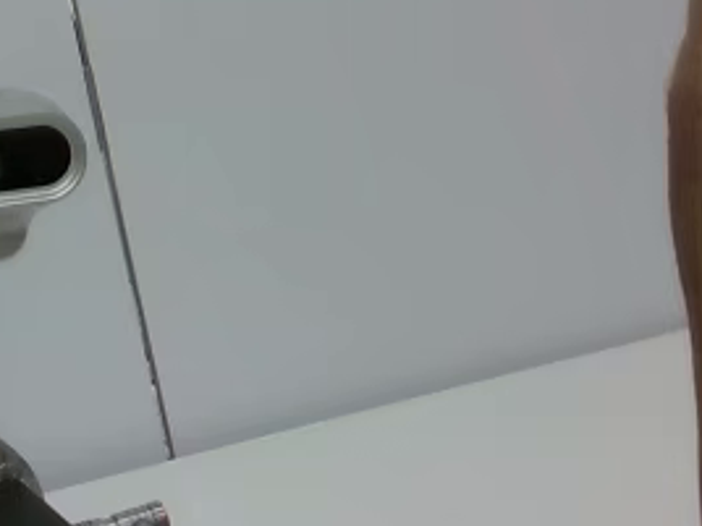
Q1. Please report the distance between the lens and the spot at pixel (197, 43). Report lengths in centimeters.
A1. Approximately 82 cm

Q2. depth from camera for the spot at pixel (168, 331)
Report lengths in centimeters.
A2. Approximately 84 cm

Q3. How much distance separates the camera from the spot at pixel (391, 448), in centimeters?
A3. Approximately 82 cm

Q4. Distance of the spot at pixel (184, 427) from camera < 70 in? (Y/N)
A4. Y

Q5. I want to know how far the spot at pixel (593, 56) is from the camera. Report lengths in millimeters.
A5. Approximately 884 mm

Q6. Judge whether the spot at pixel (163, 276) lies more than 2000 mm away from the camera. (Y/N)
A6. N

